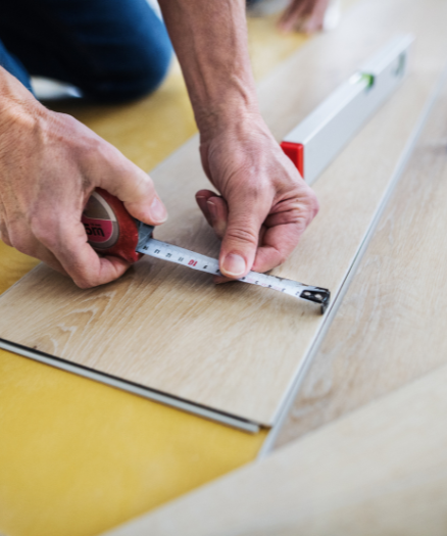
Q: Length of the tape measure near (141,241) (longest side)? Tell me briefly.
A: It's about 203 mm long.
